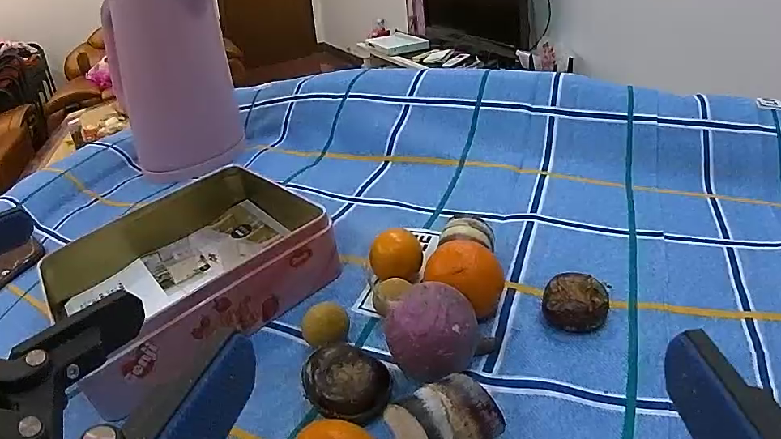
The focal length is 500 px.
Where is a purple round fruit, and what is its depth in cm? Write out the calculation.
Pixel: (432, 328)
Opposite edges: (389, 347), (475, 313)
Size in pixels = √((475 − 389)² + (347 − 313)²) = 92 px
Actual size ≈ 4.5 cm
Depth = focal length × actual size ÷ size in pixels = 500 × 4.5 ÷ 92 = 24.5 cm
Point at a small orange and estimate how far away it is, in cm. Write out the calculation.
Pixel: (467, 266)
Opposite edges: (435, 250), (500, 296)
Size in pixels = √((500 − 435)² + (296 − 250)²) = 80 px
Actual size ≈ 4.5 cm
Depth = focal length × actual size ÷ size in pixels = 500 × 4.5 ÷ 80 = 28.1 cm
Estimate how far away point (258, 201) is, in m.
0.402
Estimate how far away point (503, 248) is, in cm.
34.7
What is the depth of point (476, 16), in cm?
206.6
